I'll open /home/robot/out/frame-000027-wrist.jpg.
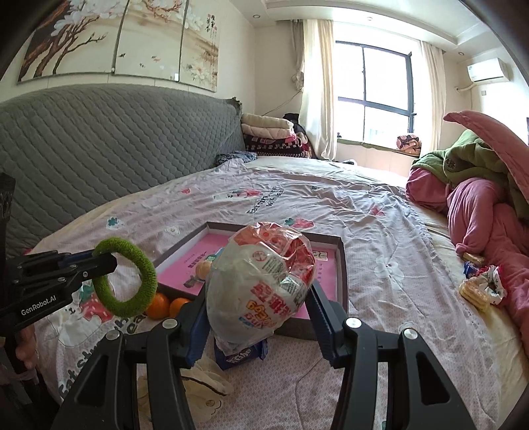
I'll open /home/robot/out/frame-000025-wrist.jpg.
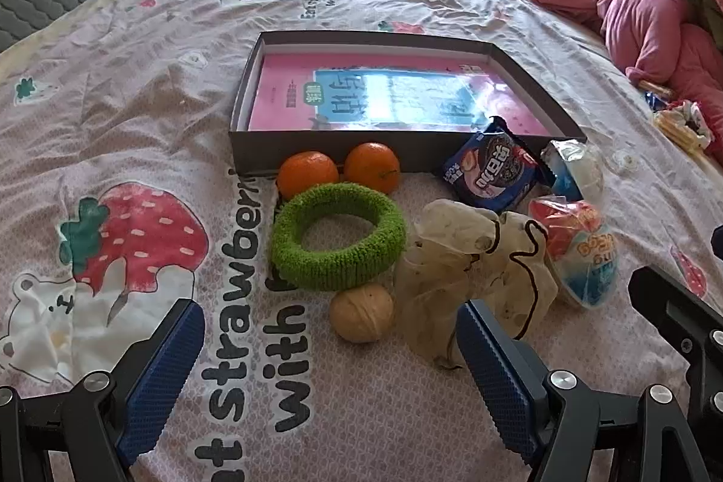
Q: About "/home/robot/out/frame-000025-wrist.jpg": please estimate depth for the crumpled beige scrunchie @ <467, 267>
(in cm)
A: 17.8
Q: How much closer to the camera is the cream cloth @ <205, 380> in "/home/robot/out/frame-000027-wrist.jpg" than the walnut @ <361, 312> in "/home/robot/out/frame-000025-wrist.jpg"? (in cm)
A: 4.8
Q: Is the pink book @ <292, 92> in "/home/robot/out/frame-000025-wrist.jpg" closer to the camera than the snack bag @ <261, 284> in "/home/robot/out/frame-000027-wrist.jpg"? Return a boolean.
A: False
